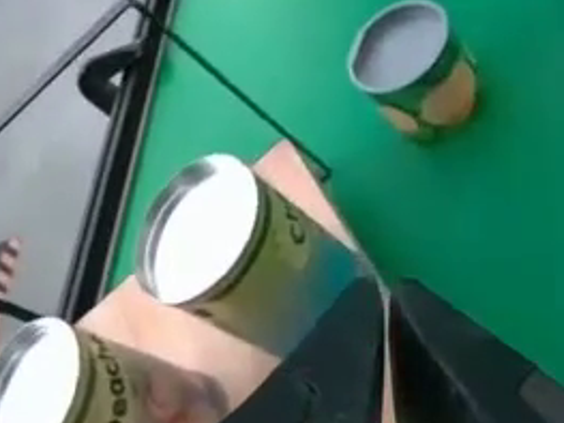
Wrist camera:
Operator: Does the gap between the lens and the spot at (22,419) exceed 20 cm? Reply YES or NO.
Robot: YES
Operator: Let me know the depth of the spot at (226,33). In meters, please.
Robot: ~0.603 m
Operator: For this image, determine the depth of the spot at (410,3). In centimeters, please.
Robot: ~39.4 cm
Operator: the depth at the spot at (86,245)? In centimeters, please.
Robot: ~56.4 cm
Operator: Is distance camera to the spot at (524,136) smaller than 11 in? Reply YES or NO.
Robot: NO
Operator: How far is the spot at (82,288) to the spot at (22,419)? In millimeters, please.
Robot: ~248 mm
